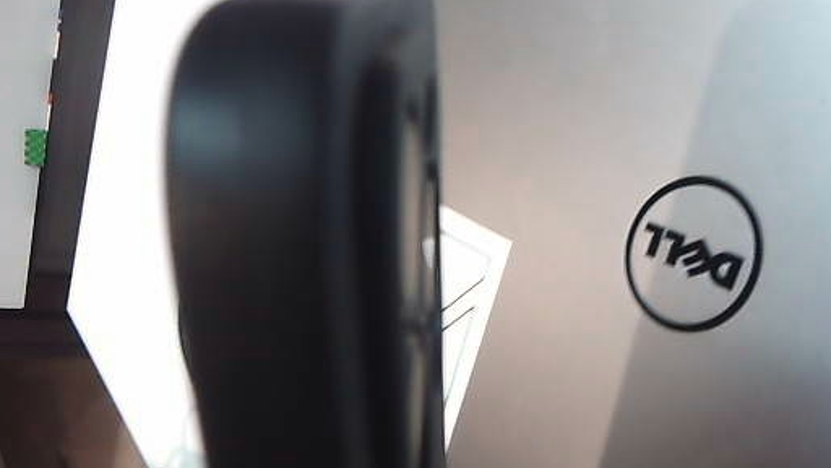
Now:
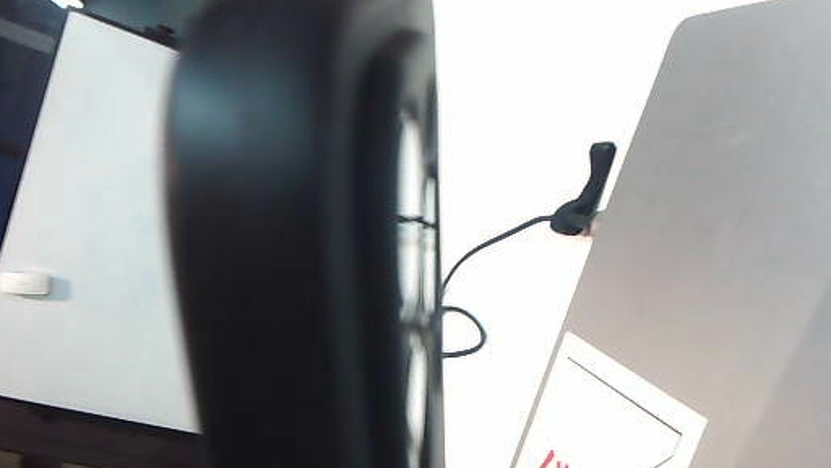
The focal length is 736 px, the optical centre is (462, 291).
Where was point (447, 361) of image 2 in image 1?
hidden
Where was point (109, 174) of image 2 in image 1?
out of view
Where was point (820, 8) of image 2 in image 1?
out of view
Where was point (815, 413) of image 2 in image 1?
[599, 228]
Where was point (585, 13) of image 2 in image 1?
out of view
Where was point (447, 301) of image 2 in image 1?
hidden
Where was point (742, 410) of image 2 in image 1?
[540, 231]
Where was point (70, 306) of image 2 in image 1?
out of view
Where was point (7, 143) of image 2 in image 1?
out of view
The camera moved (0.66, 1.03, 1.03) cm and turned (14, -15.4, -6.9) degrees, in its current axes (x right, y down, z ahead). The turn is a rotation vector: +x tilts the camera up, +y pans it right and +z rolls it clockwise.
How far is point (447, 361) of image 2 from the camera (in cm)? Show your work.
In image 1: hidden, so can't triangulate
Estimated depth: about 46.4 cm
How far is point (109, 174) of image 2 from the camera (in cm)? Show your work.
In image 1: out of view, so can't triangulate
Estimated depth: about 232.5 cm
